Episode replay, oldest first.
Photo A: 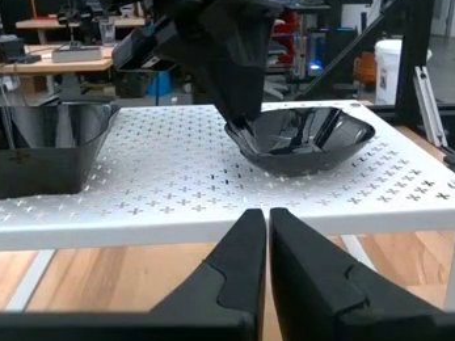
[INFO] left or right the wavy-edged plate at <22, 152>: left
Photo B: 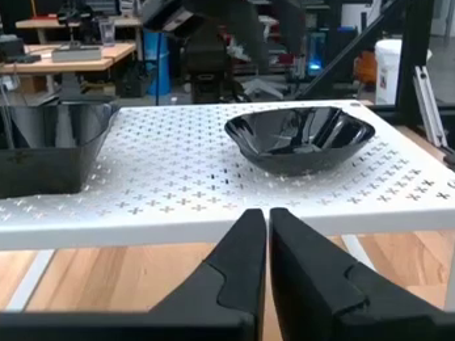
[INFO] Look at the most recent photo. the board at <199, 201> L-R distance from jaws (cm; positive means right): -2.6
